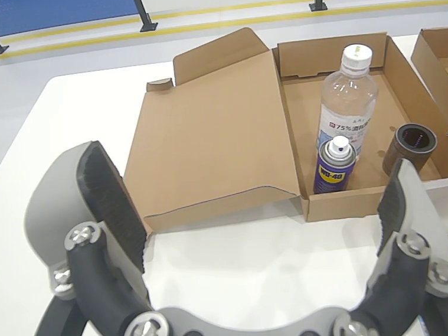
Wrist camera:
camera range to the black cylinder at (x=411, y=150) = 34.8 cm.
estimated width of the blue spray can at (x=333, y=168) = 4.3 cm.
